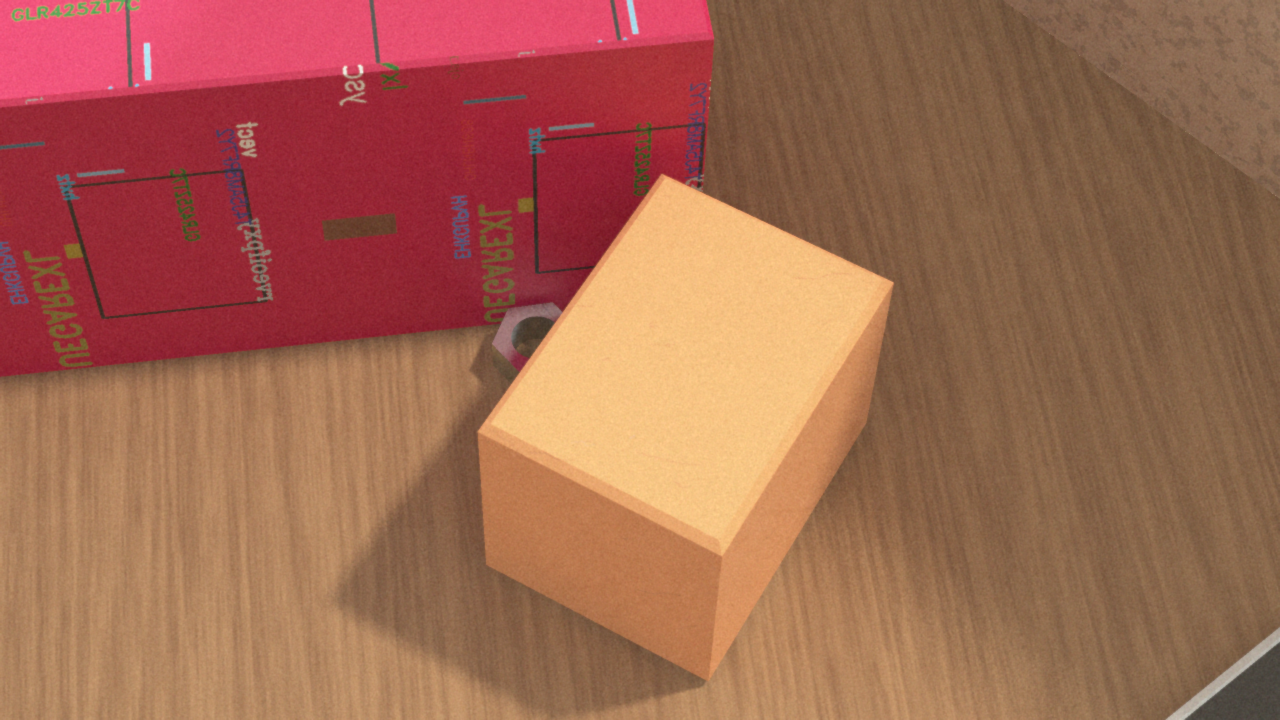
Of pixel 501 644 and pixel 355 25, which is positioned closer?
pixel 355 25

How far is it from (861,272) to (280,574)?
102 millimetres

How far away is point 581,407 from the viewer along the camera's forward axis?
34.5 centimetres

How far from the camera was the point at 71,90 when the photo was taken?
34.0cm

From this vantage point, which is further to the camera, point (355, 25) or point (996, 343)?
point (996, 343)

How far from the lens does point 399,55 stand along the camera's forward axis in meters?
0.345

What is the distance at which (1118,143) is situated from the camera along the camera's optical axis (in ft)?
1.404

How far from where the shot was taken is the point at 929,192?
42.1 centimetres

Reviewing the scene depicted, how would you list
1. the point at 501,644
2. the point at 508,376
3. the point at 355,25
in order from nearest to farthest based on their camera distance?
the point at 355,25
the point at 501,644
the point at 508,376

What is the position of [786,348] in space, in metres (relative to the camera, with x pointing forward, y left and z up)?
(0.351, -0.021, 0.002)

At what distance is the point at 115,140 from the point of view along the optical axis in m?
0.349

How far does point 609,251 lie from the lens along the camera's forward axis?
0.361m

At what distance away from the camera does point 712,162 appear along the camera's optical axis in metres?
0.423

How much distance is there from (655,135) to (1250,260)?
0.115m

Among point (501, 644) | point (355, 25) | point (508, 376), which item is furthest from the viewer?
point (508, 376)

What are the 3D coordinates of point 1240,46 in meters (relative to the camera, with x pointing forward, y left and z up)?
(0.405, -0.101, 0.053)

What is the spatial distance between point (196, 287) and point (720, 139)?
9.9 centimetres

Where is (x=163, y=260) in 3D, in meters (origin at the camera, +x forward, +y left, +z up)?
(0.375, 0.074, 0.015)

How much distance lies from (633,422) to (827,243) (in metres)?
0.083

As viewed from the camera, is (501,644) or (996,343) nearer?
(501,644)

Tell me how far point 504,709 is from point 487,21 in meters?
0.103

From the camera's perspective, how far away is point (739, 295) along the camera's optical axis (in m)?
0.356

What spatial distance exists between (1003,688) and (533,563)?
0.075m
